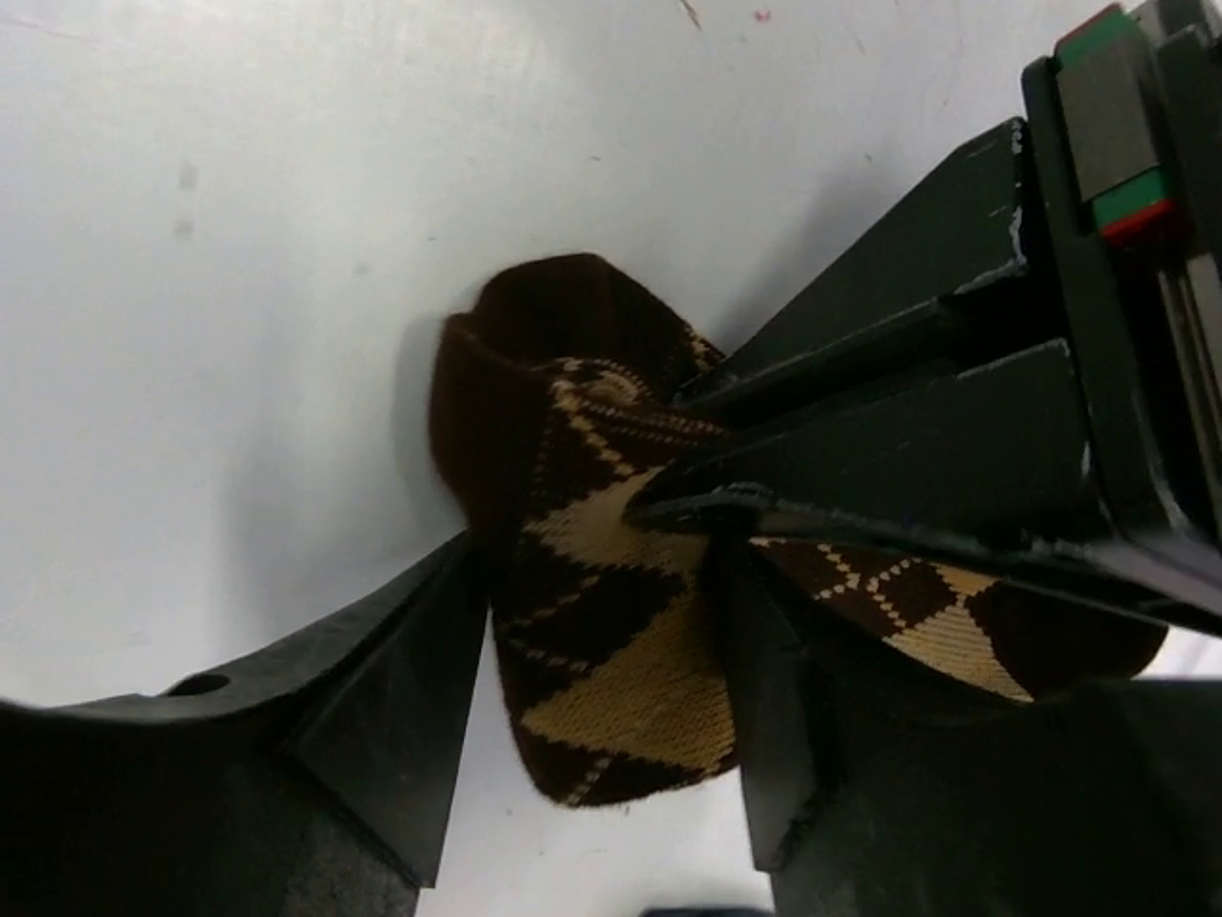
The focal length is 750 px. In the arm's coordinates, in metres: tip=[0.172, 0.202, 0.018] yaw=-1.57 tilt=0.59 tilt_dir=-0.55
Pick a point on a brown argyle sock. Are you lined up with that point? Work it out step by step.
Brown argyle sock: at (554, 425)
Spot straight below the gripper: (599, 547)
Gap right in the picture ≈ -0.013 m
Gap up in the picture ≈ 0.034 m
Picture right, in the arm's axes = (cos(yaw), sin(yaw)) = (cos(-1.57), sin(-1.57)) = (0.001, -1.000)
Picture up, in the arm's axes = (-sin(yaw), cos(yaw)) = (1.000, 0.001)
Move = gap right × picture right + gap up × picture up = -0.013 × (0.001, -1.000) + 0.034 × (1.000, 0.001) = (0.034, 0.013) m
New position = tip + move = (0.172, 0.202) + (0.034, 0.013) = (0.206, 0.215) m
Length of the move = √(0.034² + 0.013²) = 0.036 m
Lined up (within 0.02 m)? 0.036 ≥ 0.02, so no
